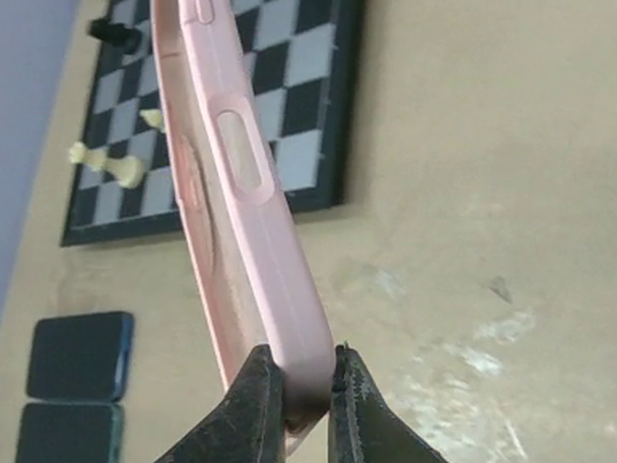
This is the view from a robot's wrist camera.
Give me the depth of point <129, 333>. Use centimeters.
53.6 centimeters.
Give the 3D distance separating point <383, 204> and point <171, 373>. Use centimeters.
20.5 centimeters.
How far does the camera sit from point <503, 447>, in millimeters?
310 millimeters.
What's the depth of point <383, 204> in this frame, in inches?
15.7 inches.
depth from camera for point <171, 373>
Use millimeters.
492 millimeters.
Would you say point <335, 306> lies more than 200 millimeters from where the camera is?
Yes.
